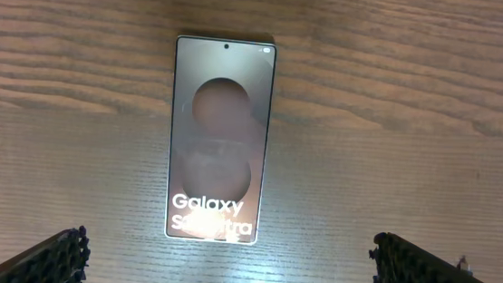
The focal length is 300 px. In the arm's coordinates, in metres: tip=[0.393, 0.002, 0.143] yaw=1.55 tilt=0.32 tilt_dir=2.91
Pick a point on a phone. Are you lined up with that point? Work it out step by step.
Phone: pixel (224, 67)
Going straight down, the gripper lands at: (224, 162)
Error right in the image: about -0.001 m
Error up in the image: about 0.073 m
Image right, in the arm's axes = (cos(yaw), sin(yaw)) = (cos(1.55), sin(1.55)) = (0.021, 1.000)
Image up, in the arm's axes = (-sin(yaw), cos(yaw)) = (-1.000, 0.021)
Move = error right * image right + error up * image up = -0.001 * (0.021, 1.000) + 0.073 * (-1.000, 0.021) = (-0.073, 0.001) m
New position = tip + move = (0.393, 0.002) + (-0.073, 0.001) = (0.320, 0.003) m
Length of the move = sqrt((-0.073)^2 + 0.001^2) = 0.073 m
Lined up (within 0.02 m)? 0.073 >= 0.02, so no
